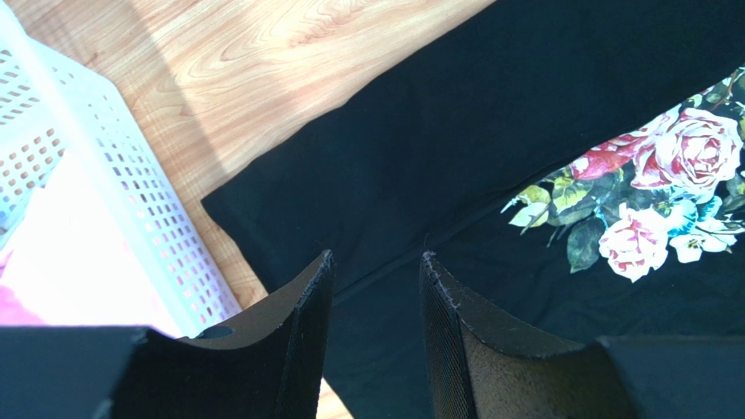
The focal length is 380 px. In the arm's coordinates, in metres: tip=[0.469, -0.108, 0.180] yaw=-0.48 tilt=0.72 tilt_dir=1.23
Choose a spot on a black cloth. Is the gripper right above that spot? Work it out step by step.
Black cloth: pixel (386, 185)
Spot straight below the gripper: (402, 203)
Offset right in the picture ~ -0.013 m
Offset up in the picture ~ 0.016 m
Picture right, in the arm's axes = (cos(yaw), sin(yaw)) = (cos(-0.48), sin(-0.48)) = (0.887, -0.462)
Picture up, in the arm's axes = (-sin(yaw), cos(yaw)) = (0.462, 0.887)
Move = offset right * picture right + offset up * picture up = -0.013 * (0.887, -0.462) + 0.016 * (0.462, 0.887) = (-0.004, 0.020) m
Goal = tip + move = (0.469, -0.108) + (-0.004, 0.020) = (0.465, -0.088) m
Length of the move = sqrt((-0.004)**2 + 0.020**2) = 0.02040 m
Lined up (within 0.02 m)? 0.02040 >= 0.02, so no
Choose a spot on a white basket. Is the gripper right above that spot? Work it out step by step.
White basket: pixel (63, 106)
Spot straight below the gripper: (402, 203)
Offset right in the picture ~ -0.187 m
Offset up in the picture ~ 0.067 m
Picture right, in the arm's axes = (cos(yaw), sin(yaw)) = (cos(-0.48), sin(-0.48)) = (0.887, -0.462)
Picture up, in the arm's axes = (-sin(yaw), cos(yaw)) = (0.462, 0.887)
Move = offset right * picture right + offset up * picture up = -0.187 * (0.887, -0.462) + 0.067 * (0.462, 0.887) = (-0.135, 0.146) m
Goal = tip + move = (0.469, -0.108) + (-0.135, 0.146) = (0.334, 0.038) m
Length of the move = sqrt((-0.135)**2 + 0.146**2) = 0.199 m
Lined up (within 0.02 m)? 0.199 >= 0.02, so no
